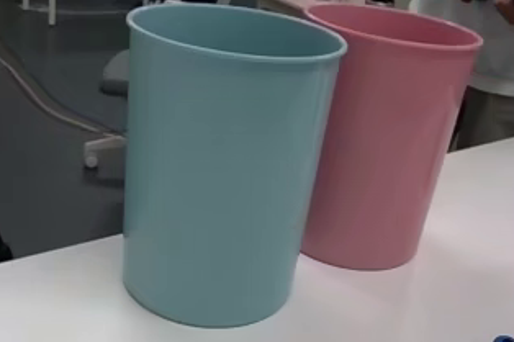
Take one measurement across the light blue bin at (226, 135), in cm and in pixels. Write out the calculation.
Real size ≈ 23.6 cm
Opposite edges: (232, 325), (237, 9)
Apparent size = √((237 - 232)² + (325 - 9)²) = 316 px
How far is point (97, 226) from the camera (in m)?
2.017
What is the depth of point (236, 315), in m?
0.456
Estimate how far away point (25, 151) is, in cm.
243.0
